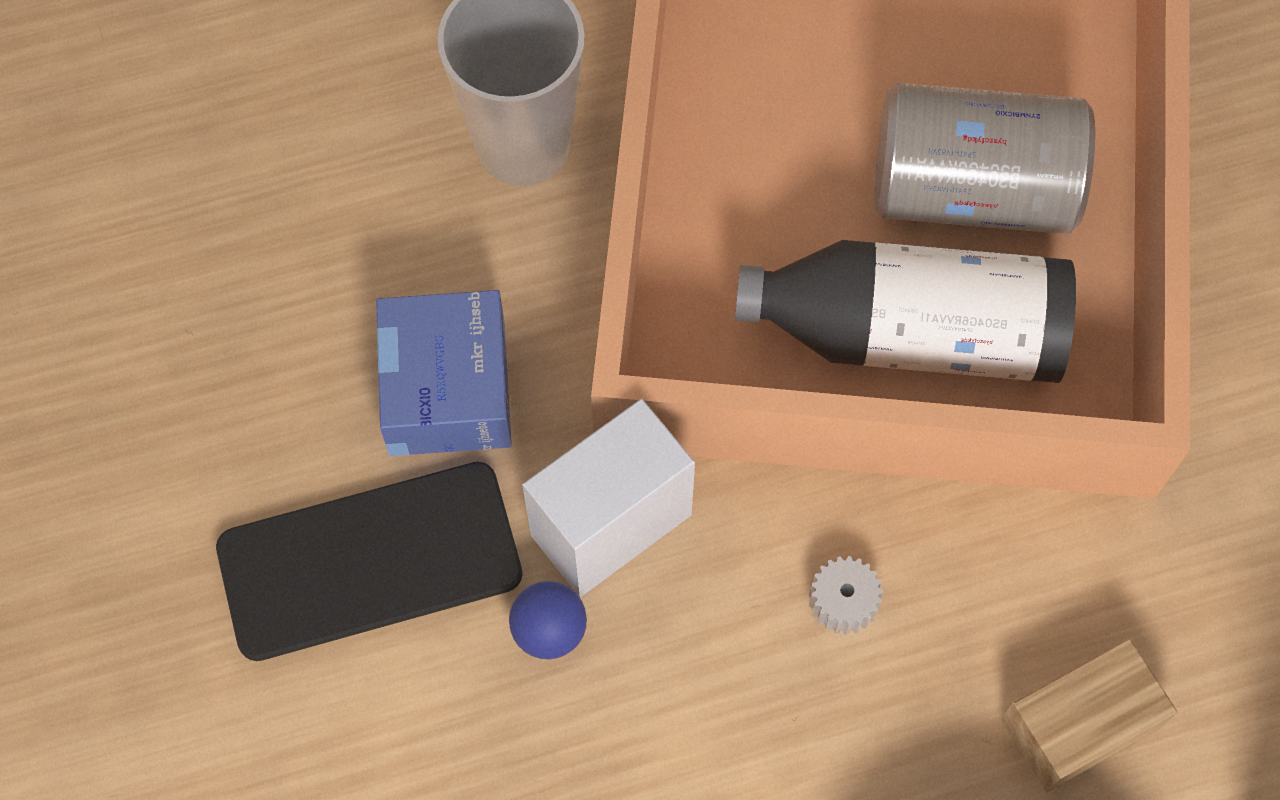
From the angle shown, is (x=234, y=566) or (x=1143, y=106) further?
(x=1143, y=106)

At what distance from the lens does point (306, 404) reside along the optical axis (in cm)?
110.2

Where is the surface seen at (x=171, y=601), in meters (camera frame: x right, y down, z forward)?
(-0.245, 0.105, 1.061)

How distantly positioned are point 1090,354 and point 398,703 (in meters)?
0.417

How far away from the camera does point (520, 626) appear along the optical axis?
102.2 cm

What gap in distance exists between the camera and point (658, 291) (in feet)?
3.684

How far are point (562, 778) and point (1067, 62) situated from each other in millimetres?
504

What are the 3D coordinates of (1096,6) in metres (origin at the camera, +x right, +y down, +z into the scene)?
(0.268, -0.231, 1.190)

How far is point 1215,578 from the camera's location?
3.493ft

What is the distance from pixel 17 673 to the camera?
3.436ft

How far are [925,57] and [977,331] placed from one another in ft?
0.679

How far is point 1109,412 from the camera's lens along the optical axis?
109.6 cm

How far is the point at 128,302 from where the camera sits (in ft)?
3.689

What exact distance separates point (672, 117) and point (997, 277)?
0.223m

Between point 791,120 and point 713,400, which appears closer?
point 713,400

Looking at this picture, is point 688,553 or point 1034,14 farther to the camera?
point 1034,14

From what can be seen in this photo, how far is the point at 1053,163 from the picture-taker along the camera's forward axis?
1.073 metres
